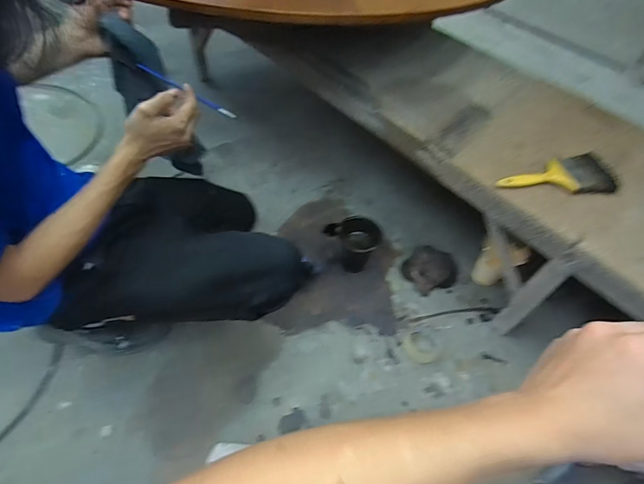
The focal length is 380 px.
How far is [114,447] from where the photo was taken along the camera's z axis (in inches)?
30.25

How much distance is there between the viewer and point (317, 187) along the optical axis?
1.28m

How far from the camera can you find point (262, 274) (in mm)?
666

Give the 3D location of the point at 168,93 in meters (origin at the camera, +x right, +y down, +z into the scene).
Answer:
(-0.240, -0.233, 0.589)

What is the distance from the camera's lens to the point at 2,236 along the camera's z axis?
0.51 m

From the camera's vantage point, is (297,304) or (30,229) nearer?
(30,229)

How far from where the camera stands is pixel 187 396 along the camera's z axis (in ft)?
2.71

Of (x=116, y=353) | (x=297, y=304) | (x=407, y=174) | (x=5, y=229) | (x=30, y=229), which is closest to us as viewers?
(x=5, y=229)

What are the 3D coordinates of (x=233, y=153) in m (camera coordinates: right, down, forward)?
(-0.298, -0.298, 1.273)

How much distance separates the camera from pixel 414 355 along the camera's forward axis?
2.959ft

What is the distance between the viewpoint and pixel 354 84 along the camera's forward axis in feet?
3.08

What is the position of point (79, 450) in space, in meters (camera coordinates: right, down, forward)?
(-0.485, 0.418, 0.754)

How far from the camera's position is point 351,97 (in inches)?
36.83

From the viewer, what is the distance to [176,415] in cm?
81.0

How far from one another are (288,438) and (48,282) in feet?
1.70

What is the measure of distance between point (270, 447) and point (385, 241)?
31.74 inches

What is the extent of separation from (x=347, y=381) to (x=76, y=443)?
57.4 centimetres

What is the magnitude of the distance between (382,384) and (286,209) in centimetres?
58.1

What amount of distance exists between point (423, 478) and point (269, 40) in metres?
1.06

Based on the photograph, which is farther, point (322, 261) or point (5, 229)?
point (322, 261)

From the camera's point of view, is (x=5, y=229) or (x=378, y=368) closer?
(x=5, y=229)

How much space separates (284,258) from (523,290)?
0.56 m

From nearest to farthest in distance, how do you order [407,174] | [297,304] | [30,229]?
[30,229] < [297,304] < [407,174]
